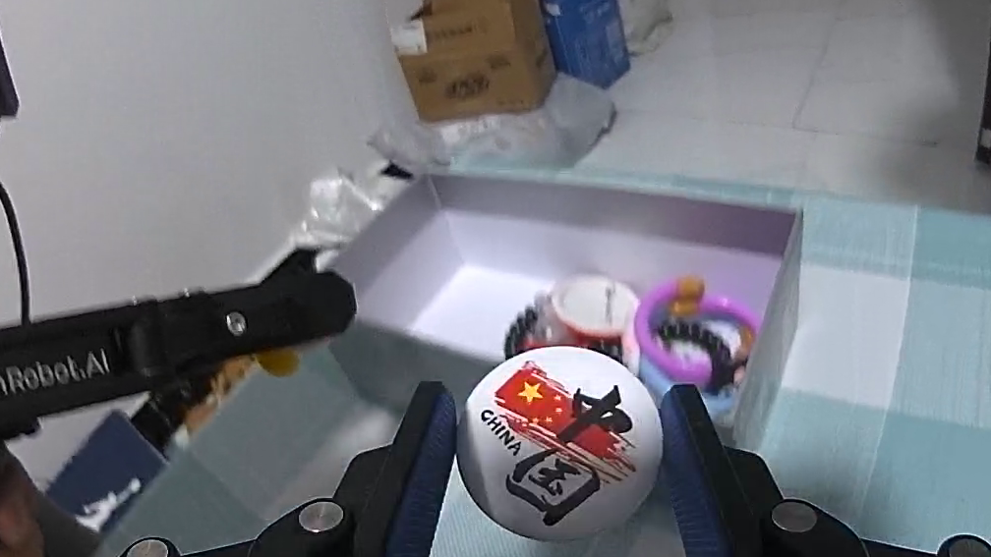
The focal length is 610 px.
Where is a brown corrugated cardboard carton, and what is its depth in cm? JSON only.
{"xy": [476, 49], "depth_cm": 108.1}
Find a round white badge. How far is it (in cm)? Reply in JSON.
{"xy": [557, 435], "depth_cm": 11.7}
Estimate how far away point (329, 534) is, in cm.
7.2
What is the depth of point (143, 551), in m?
0.062
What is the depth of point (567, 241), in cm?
27.8
